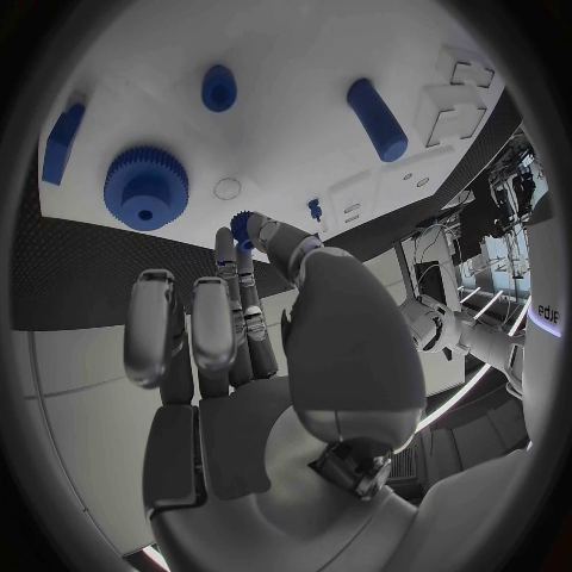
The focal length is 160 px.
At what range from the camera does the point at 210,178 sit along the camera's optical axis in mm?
109

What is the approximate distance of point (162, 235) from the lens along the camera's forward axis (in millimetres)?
146

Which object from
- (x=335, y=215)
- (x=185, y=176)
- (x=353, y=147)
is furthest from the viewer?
(x=335, y=215)

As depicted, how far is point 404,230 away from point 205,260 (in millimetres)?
704

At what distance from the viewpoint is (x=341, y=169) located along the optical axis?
0.140m

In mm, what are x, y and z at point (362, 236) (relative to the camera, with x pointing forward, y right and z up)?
(428, 239, 117)

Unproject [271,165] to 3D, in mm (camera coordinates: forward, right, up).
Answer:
(118, -8, 80)

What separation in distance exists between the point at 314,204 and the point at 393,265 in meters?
1.389

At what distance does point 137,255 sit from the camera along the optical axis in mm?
160

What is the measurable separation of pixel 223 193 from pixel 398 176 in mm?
208

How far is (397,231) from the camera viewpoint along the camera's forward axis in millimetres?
503

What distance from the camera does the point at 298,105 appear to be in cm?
7.3

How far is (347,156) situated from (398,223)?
1.323 feet

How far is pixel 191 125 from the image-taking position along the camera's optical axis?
66 mm

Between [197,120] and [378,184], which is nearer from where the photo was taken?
[197,120]

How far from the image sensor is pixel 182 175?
0.285ft

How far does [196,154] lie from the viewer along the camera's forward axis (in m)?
0.085

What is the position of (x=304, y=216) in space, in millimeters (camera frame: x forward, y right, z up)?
(216, 33, 78)

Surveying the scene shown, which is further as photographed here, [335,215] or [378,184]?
[335,215]

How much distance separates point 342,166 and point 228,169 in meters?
0.107

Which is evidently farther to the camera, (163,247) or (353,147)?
(163,247)

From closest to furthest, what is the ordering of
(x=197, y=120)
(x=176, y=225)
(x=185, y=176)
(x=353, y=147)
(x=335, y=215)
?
1. (x=197, y=120)
2. (x=185, y=176)
3. (x=353, y=147)
4. (x=176, y=225)
5. (x=335, y=215)

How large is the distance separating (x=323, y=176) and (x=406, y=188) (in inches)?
6.29
